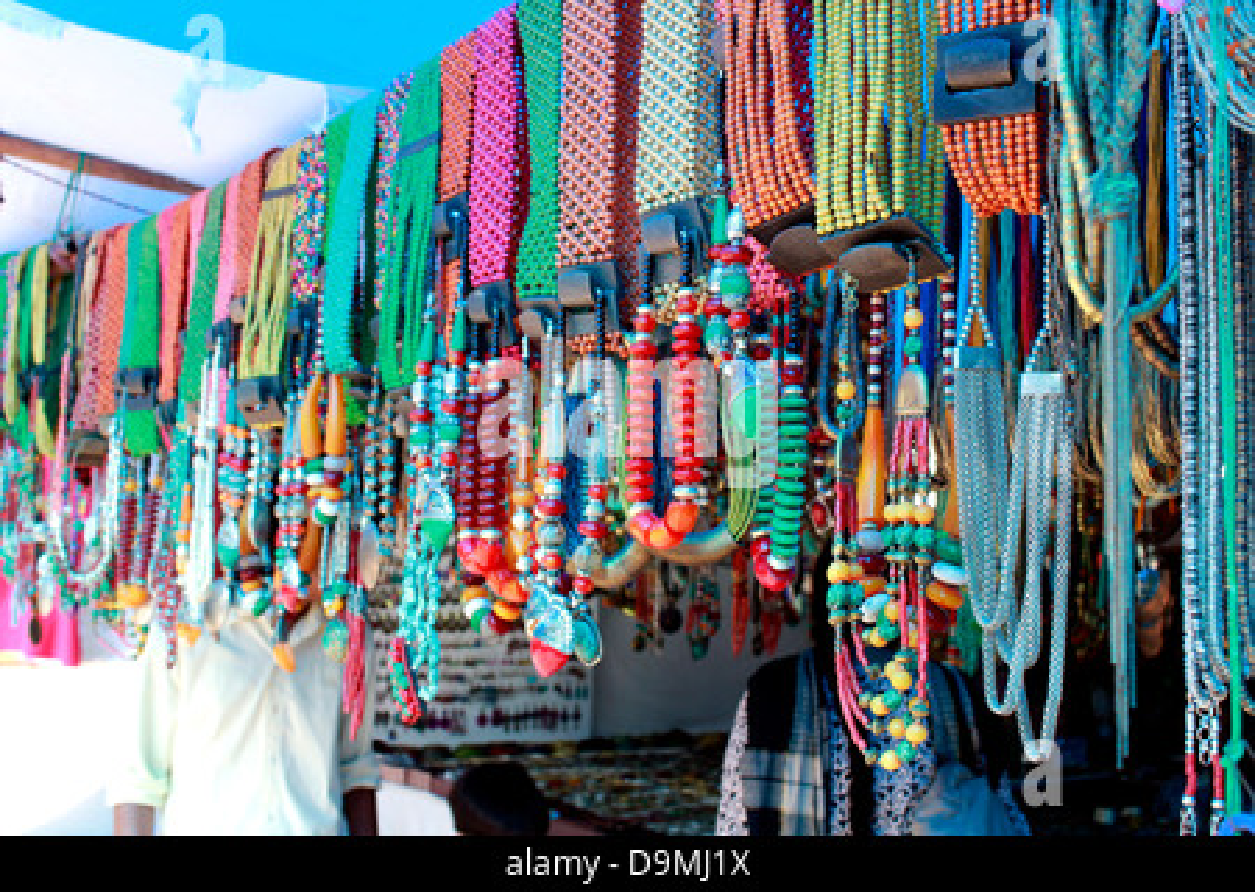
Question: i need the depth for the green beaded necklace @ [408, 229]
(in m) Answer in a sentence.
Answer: I'd estimate 1.56 m.

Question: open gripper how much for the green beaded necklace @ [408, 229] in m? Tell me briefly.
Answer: Looks like 0.04 m.

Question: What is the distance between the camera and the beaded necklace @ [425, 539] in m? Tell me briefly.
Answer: Roughly 1.50 m.

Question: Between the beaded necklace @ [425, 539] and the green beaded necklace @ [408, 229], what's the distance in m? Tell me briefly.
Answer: Around 0.29 m, point to point.

